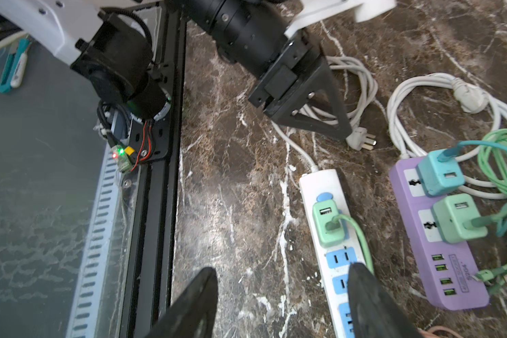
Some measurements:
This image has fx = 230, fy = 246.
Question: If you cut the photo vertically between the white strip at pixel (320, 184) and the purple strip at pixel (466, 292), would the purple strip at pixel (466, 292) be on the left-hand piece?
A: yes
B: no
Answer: B

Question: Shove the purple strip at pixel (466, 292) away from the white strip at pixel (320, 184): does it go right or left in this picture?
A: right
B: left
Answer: A

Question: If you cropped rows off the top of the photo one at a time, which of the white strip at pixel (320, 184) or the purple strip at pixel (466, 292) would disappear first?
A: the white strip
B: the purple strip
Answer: A

